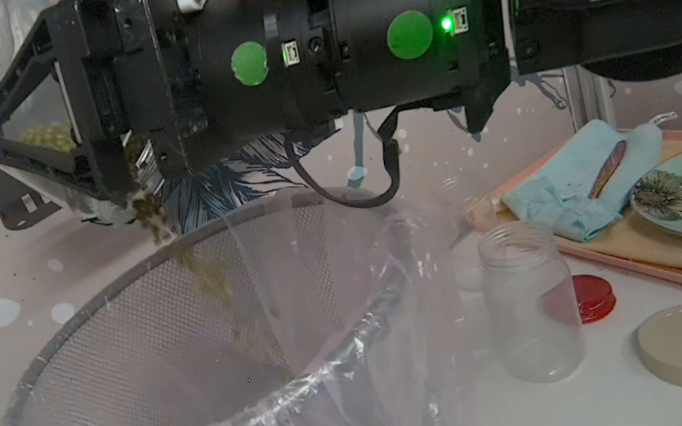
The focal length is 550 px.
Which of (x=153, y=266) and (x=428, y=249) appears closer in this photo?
(x=428, y=249)

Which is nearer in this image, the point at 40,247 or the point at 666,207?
the point at 40,247

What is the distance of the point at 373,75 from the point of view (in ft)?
0.671

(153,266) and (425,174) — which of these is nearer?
(153,266)

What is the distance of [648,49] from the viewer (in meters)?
0.179

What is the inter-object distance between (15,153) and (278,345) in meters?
0.248

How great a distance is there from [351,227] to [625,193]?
20.25 inches

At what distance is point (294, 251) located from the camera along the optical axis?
1.237 feet

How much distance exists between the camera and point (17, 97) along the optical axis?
0.205m

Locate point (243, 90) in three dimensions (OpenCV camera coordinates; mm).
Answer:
(-39, -44, 213)

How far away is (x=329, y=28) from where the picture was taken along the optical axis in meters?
0.205

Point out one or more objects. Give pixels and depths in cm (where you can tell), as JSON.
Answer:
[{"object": "red lid", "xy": [586, 298]}, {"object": "bin", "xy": [69, 341], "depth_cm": 32.9}]

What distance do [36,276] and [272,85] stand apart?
466 millimetres

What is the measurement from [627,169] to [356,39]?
67.3 centimetres

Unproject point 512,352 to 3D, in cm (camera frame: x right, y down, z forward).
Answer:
(15.6, 12.4, 54.1)

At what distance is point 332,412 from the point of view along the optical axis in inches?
7.73

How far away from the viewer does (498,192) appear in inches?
34.56

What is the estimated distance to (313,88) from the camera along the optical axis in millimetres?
211
